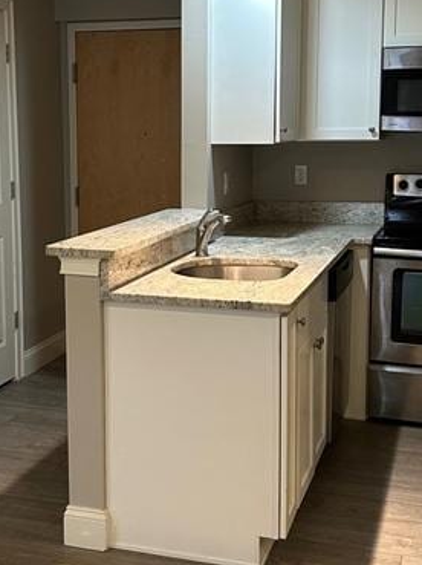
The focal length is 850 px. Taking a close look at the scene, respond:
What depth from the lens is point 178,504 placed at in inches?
113

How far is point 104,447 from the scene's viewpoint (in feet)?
9.58

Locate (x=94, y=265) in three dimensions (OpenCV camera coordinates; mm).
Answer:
(-387, -56, 2788)

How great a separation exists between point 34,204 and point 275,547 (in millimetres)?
2625

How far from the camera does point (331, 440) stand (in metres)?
3.89

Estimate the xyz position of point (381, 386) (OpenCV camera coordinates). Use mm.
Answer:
(810, 492, 4152)

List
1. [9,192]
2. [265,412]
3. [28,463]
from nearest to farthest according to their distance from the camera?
[265,412], [28,463], [9,192]

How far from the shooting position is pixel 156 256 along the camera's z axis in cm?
322

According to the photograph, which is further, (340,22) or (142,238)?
(340,22)

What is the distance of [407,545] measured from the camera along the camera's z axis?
3019 mm

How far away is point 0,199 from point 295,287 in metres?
2.19

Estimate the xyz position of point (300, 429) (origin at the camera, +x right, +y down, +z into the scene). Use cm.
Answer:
(30, 50, 298)

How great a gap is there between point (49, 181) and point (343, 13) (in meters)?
1.98

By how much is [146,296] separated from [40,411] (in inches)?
70.8

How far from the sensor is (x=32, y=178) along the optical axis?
4812 mm

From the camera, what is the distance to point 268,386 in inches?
107

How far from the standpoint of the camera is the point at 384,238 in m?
4.09

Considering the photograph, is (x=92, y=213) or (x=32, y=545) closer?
(x=32, y=545)

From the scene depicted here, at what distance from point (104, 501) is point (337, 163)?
2.44 meters

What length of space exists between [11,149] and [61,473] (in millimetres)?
1871

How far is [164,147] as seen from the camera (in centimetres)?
493

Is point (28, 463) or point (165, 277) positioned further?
point (28, 463)

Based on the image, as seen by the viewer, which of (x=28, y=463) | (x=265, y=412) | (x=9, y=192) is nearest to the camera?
(x=265, y=412)
